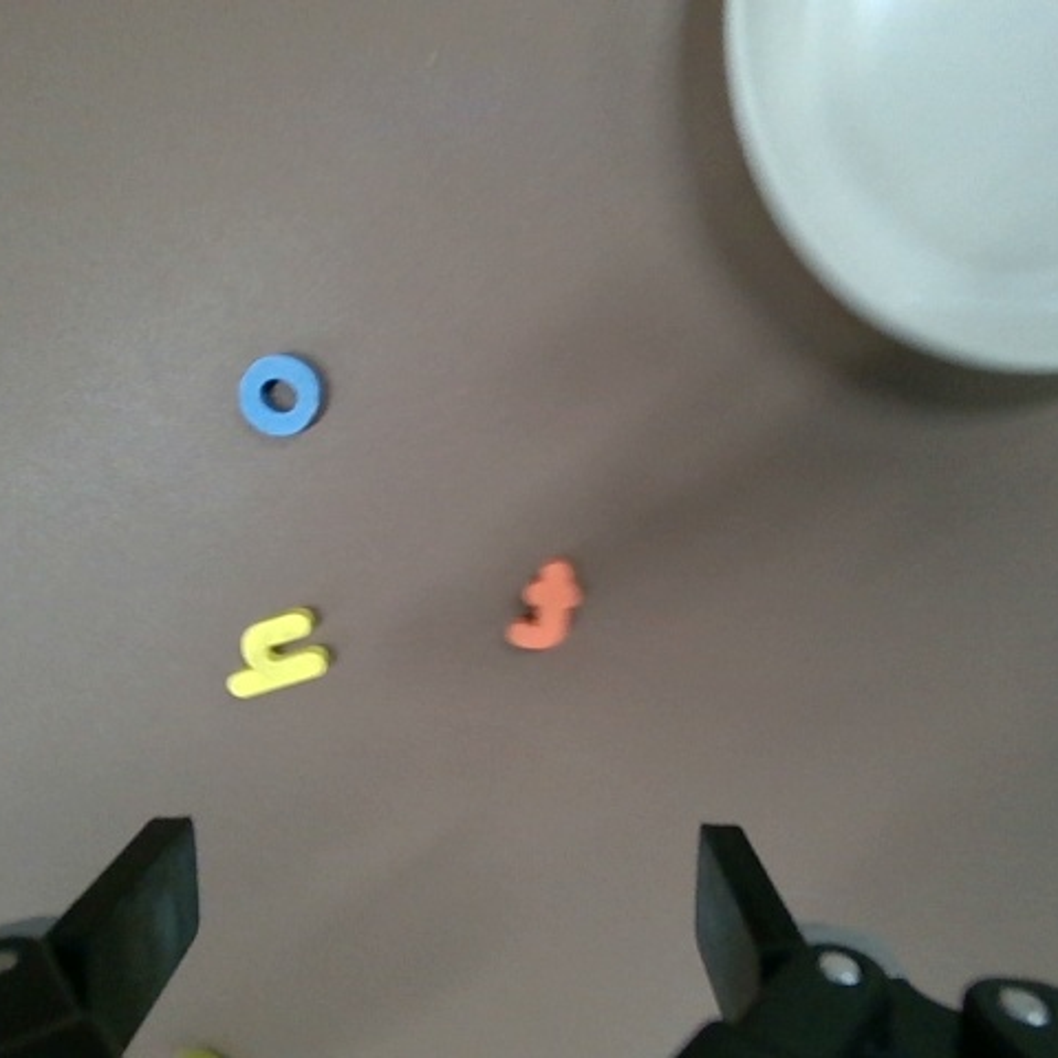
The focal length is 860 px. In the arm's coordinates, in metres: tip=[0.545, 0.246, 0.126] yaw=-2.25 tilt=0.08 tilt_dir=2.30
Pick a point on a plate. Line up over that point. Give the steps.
Plate: at (986, 166)
Where the gripper would land: (479, 635)
Offset right in the picture ≈ 0.156 m
Offset up in the picture ≈ 0.149 m
Picture right, in the arm's axes = (cos(yaw), sin(yaw)) = (cos(-2.25), sin(-2.25)) = (-0.628, -0.778)
Picture up, in the arm's axes = (-sin(yaw), cos(yaw)) = (0.778, -0.628)
Move = offset right * picture right + offset up * picture up = 0.156 * (-0.628, -0.778) + 0.149 * (0.778, -0.628) = (0.018, -0.215) m
Goal = tip + move = (0.545, 0.246) + (0.018, -0.215) = (0.563, 0.031) m
Length of the move = sqrt(0.018^2 + (-0.215)^2) = 0.216 m
Lined up to begin with (within 0.02 m)? 0.216 >= 0.02, so no
